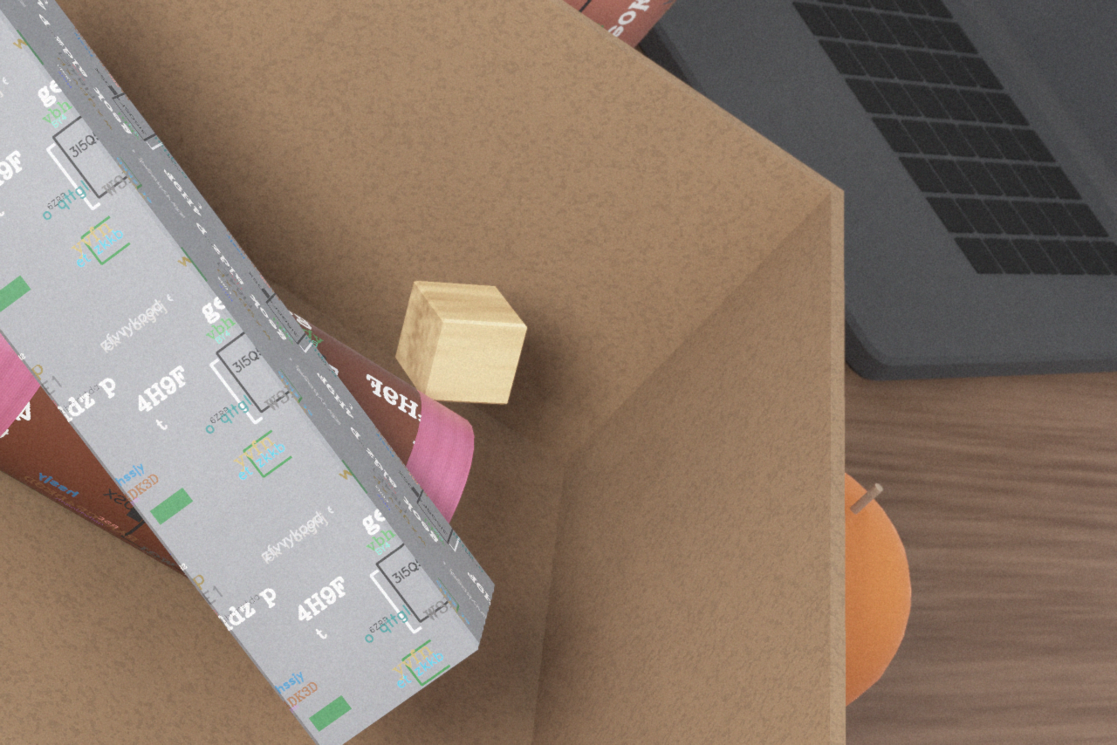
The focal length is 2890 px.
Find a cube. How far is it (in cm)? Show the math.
Pixel: (461, 342)
Edges: (402, 328), (518, 356)
Apparent span = √((518 − 402)² + (356 − 328)²) = 119 px
True span ≈ 3.0 cm
Depth = focal length × true span ÷ apparent span = 2890 × 3.0 ÷ 119 = 72.9 cm
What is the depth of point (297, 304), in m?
0.78
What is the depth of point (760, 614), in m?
0.65
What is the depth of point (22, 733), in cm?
61.9
